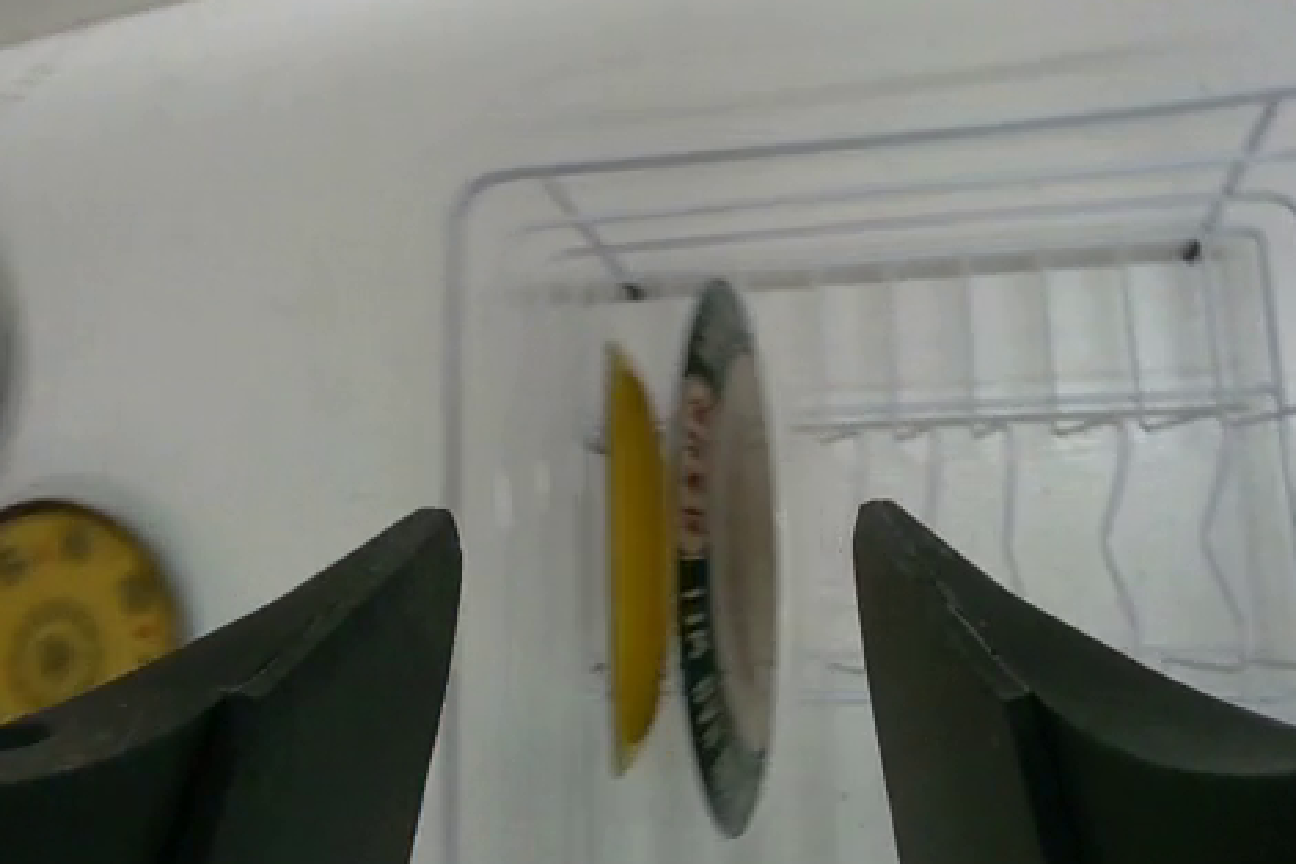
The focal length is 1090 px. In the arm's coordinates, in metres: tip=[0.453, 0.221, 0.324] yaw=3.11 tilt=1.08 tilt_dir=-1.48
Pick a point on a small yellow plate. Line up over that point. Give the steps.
Small yellow plate: at (642, 557)
Going straight down, the gripper lands at: (854, 571)
Offset right in the image ≈ -0.051 m
Offset up in the image ≈ 0.002 m
Image right, in the arm's axes = (cos(yaw), sin(yaw)) = (cos(3.11), sin(3.11)) = (-1.000, 0.032)
Image up, in the arm's axes = (-sin(yaw), cos(yaw)) = (-0.032, -1.000)
Move = offset right × image right + offset up × image up = -0.051 × (-1.000, 0.032) + 0.002 × (-0.032, -1.000) = (0.051, -0.004) m
New position = tip + move = (0.453, 0.221) + (0.051, -0.004) = (0.504, 0.217) m
Distance to move = √(0.051² + (-0.004)²) = 0.051 m
Lined up already (within 0.02 m)? 0.051 ≥ 0.02, so no
